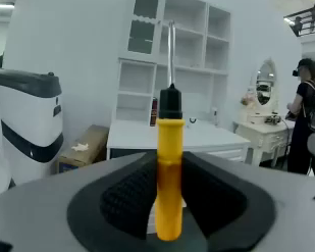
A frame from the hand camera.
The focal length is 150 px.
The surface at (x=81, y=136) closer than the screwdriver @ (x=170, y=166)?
No
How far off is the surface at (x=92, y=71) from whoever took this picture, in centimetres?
129.0 cm
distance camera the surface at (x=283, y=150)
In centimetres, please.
215.8 cm
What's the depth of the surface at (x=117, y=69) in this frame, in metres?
1.097 m
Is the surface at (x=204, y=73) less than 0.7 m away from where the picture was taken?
No
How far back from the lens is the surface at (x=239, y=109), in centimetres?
174.0 cm
